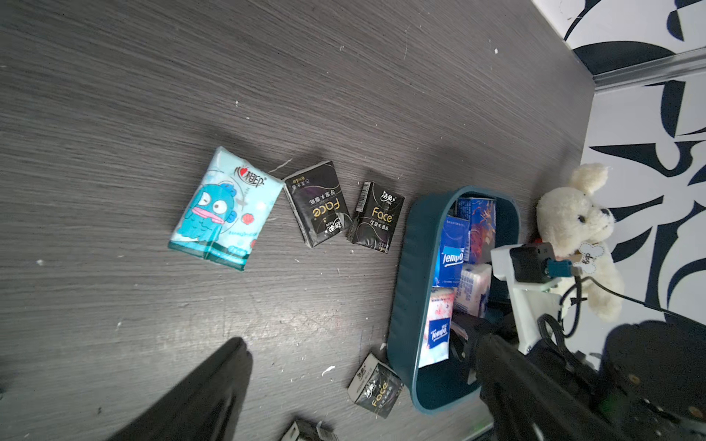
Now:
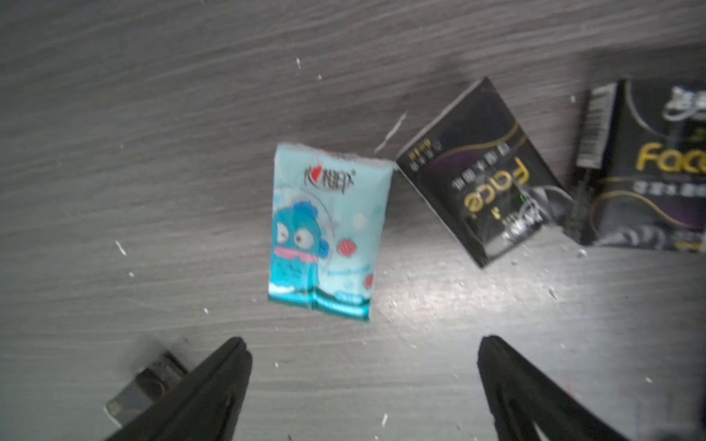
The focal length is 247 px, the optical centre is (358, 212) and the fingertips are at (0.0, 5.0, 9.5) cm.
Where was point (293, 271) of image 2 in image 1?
[202, 226]
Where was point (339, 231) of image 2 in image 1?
[246, 208]
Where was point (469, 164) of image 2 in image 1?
[318, 194]
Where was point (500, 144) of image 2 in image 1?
[331, 190]
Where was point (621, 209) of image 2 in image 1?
[366, 229]
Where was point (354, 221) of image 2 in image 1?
[257, 204]
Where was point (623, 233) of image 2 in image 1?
[365, 240]
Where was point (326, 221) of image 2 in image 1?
[240, 200]
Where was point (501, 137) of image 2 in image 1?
[332, 187]
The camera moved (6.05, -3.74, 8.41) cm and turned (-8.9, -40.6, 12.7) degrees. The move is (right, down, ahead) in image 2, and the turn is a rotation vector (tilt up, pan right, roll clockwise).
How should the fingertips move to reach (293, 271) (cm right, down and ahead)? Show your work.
Match in image 1: (202, 226)
Lens distortion: small
Corrected for the turn = (202, 226) rotated by (8.9, 40.6, -12.7) degrees = (395, 198)
Parallax in x = 395 - 293 = 102 px
Pixels from centre = 395 - 358 = 37 px
Depth = (focal length × move right - pixels from centre × move ahead) / parallax = (247 × 6.05 - 37 × 8.41) / 102 = (1494.35 - 311.17) / 102 = 1183.18 / 102 = 11.6 cm
Right of the camera ≈ -3.1 cm
Down from the camera ≈ 2.6 cm
Offset = (right, down, depth) - fingertips = (-3.1, 2.6, 11.6) - (0.0, 5.0, 9.5) = (-3.1, -2.4, 2.1) cm
Between the fingers? no
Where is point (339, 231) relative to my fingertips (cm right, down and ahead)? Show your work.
Match in image 1: (246, 208)
Lens distortion: small
Corrected for the turn = (246, 208) rotated by (8.9, 40.6, -12.7) degrees = (426, 173)
Parallax in x = 426 - 339 = 87 px
Pixels from centre = 426 - 358 = 68 px
Depth = (focal length × move right - pixels from centre × move ahead) / parallax = (247 × 6.05 - 68 × 8.41) / 87 = (1494.35 - 571.88) / 87 = 922.47 / 87 = 10.6 cm
Right of the camera = (x - centre x) × depth / focal length = (339 - 358) × 10.6 / 247 = -0.8 cm
Down from the camera = (y - centre y) × depth / focal length = (231 - 212) × 10.6 / 247 = 0.8 cm
Offset = (right, down, depth) - fingertips = (-0.8, 0.8, 10.6) - (0.0, 5.0, 9.5) = (-0.8, -4.2, 1.1) cm
Between the fingers? no
